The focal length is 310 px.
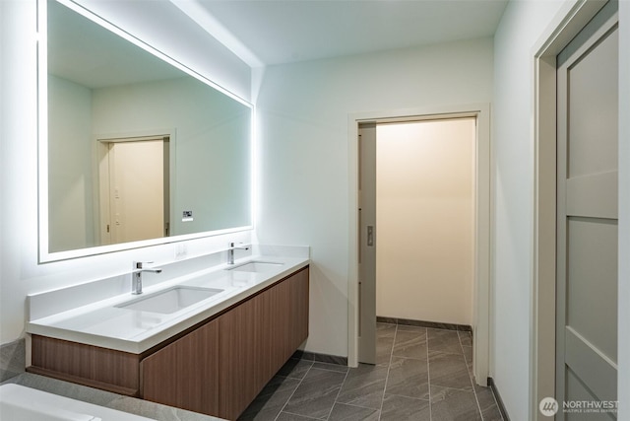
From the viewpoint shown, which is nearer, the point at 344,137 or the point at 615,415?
the point at 615,415

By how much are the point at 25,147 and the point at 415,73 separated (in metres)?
2.44

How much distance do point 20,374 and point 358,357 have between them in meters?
2.22

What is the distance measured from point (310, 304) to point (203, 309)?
1442mm

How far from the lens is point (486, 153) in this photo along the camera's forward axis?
2314mm

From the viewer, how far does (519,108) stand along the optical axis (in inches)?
67.0

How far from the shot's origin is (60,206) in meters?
1.38

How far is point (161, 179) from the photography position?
200 centimetres

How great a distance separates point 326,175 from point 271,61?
1.12 metres

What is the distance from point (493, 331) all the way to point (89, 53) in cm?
299

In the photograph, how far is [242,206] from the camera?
2.75 m

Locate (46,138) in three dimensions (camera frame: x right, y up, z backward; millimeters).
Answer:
(-1123, 301, -1313)

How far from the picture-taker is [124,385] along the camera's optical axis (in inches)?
43.9

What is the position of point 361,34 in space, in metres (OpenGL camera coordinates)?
(0.34, 1.29, -2.30)

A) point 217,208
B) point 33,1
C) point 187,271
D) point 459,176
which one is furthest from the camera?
point 459,176

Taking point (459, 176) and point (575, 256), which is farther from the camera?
point (459, 176)

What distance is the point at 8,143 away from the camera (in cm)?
119

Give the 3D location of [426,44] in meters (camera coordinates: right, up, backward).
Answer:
(0.87, 1.29, -2.44)

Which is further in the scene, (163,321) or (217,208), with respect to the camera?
(217,208)

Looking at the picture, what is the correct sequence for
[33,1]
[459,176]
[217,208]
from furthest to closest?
[459,176], [217,208], [33,1]

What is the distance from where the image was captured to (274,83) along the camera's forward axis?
2822 millimetres

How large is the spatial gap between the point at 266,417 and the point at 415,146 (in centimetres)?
288

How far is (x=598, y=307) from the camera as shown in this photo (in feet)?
3.67
